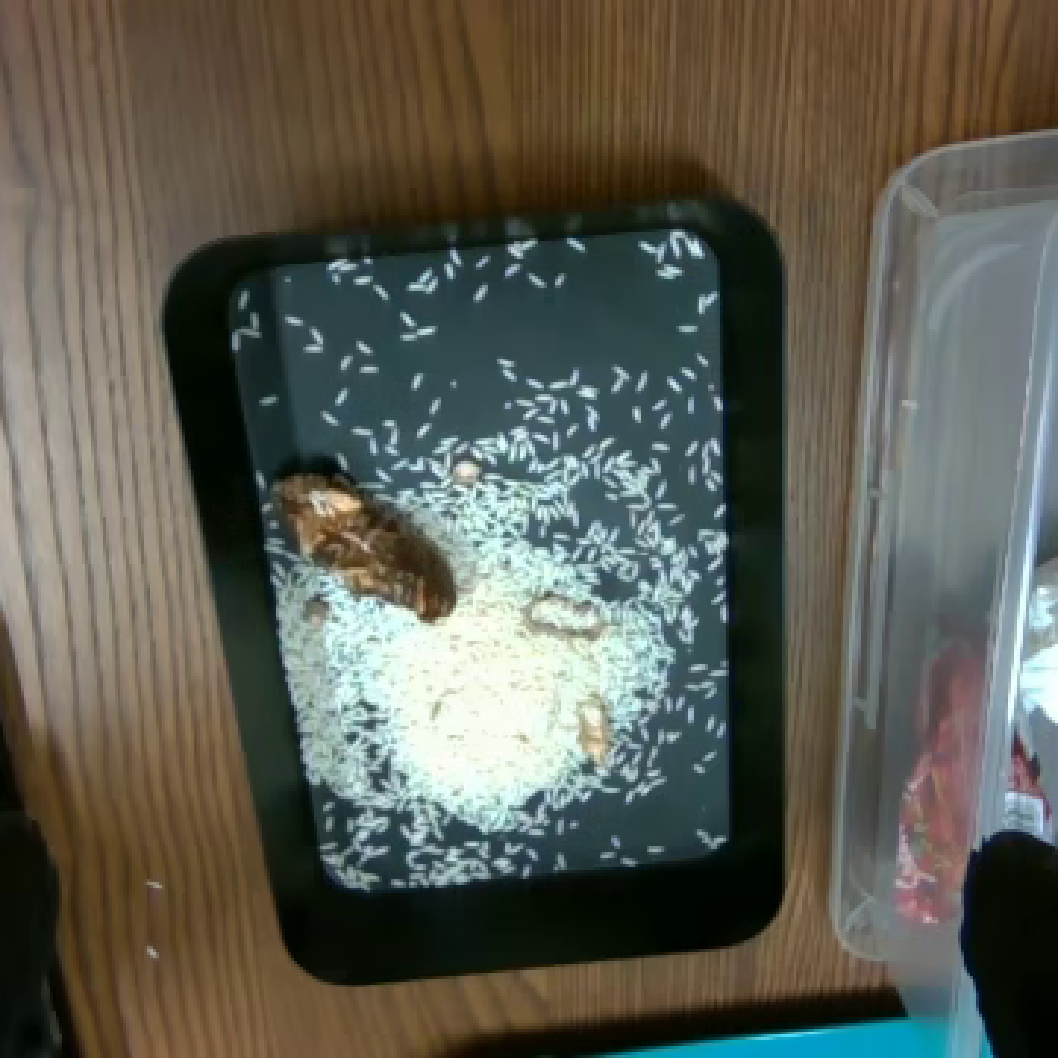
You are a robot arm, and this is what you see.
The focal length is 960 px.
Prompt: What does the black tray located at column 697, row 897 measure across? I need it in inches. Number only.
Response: 8.1

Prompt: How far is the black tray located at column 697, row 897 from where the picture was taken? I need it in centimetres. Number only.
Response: 39.5

